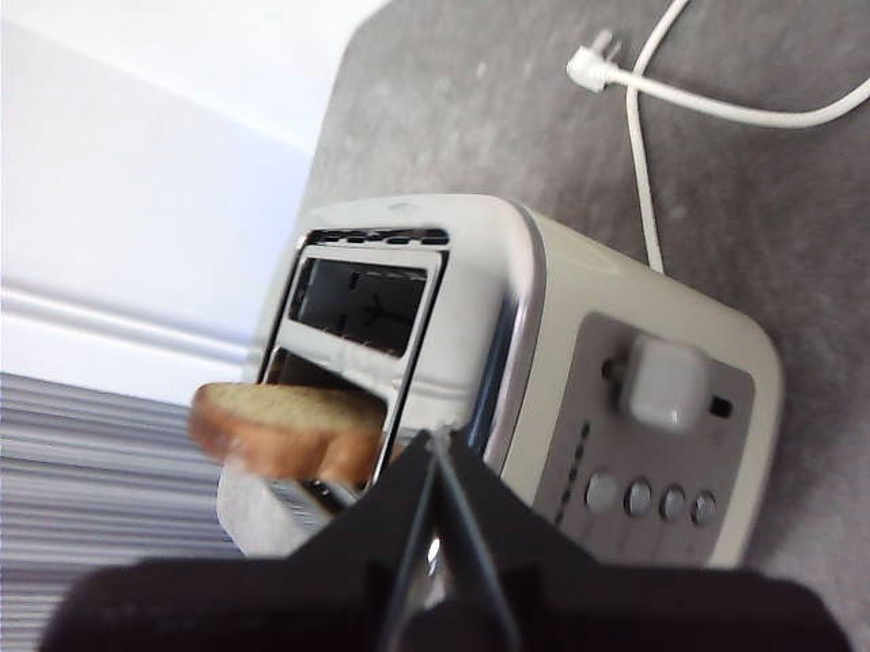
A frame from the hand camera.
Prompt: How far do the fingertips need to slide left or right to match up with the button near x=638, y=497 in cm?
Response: 7.2 centimeters right

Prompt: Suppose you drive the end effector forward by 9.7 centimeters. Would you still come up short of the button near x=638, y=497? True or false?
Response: false

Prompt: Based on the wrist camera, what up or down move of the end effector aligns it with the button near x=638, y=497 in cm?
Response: 7.0 centimeters down

